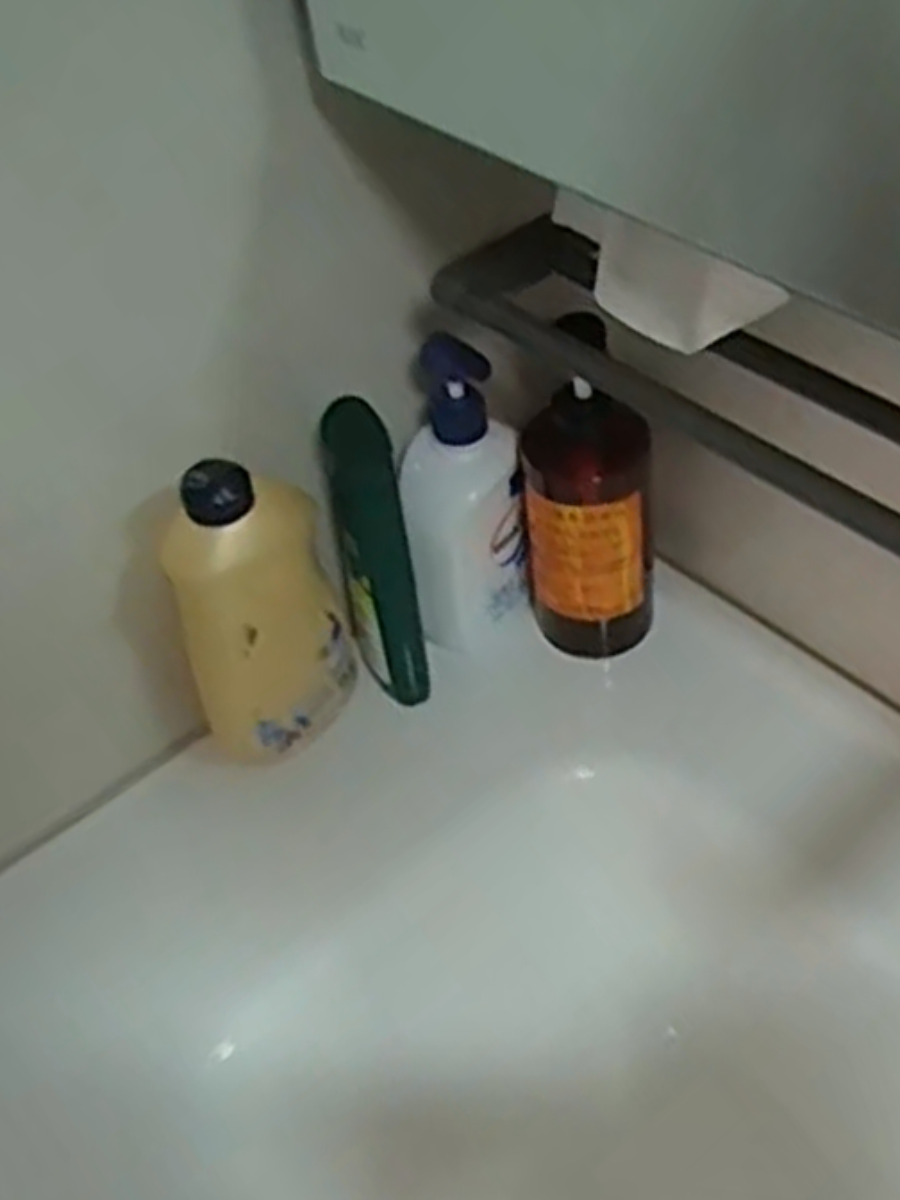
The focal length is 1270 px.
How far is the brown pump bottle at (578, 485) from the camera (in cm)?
71.1
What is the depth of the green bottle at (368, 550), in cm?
69.4
